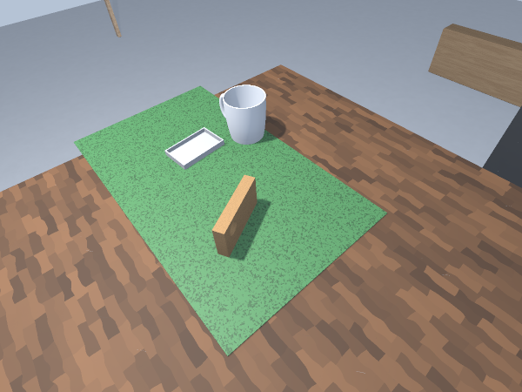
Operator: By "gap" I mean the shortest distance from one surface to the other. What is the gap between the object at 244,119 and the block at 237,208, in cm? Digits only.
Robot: 14.8
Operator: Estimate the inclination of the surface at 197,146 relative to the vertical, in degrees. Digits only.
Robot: 90
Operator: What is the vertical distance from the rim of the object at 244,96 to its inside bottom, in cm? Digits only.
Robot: 9.0
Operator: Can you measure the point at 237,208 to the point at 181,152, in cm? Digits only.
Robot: 25.4
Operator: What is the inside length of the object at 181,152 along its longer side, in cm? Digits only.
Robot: 10.1
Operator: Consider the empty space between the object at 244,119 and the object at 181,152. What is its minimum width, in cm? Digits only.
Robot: 2.0
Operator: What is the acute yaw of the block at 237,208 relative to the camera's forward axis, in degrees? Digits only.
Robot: 24
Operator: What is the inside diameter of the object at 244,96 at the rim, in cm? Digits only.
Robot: 8.3
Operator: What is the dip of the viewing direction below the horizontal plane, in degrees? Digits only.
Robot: 49
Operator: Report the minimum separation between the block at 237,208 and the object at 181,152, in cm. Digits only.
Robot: 14.8
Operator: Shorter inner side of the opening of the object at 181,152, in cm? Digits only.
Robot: 6.2
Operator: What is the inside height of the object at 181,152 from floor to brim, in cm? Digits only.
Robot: 1.0
